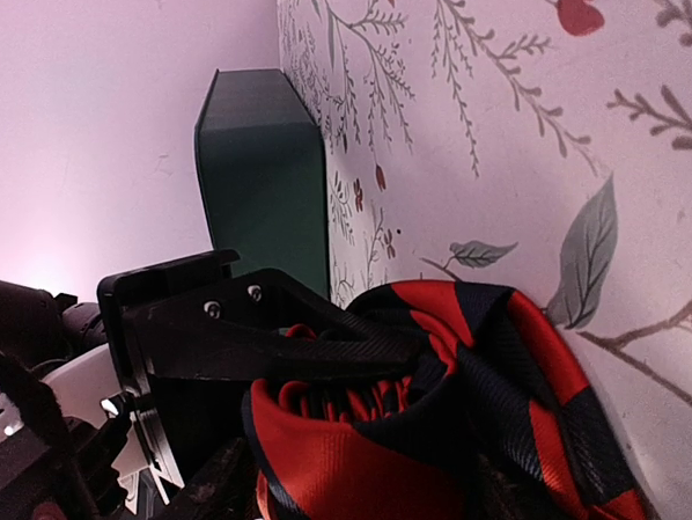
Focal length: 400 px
The image puts the spot at pixel 642,277 at a depth of 4.3 cm.
As far as I can tell, the coil at 464,359 is 8.2 cm from the camera.
The spot at pixel 421,452 is at a depth of 7.5 cm.
Between the spot at pixel 35,239 and the spot at pixel 43,24, the more distant from the lens is the spot at pixel 35,239.
The camera is separated from the spot at pixel 344,280 by 26.1 cm.
The spot at pixel 333,298 appears at a camera distance of 31.5 cm.
distance from the spot at pixel 421,452 to the coil at 464,359 is roughly 2.2 cm
From where the picture was taken, the spot at pixel 588,37 is about 4.3 cm away.
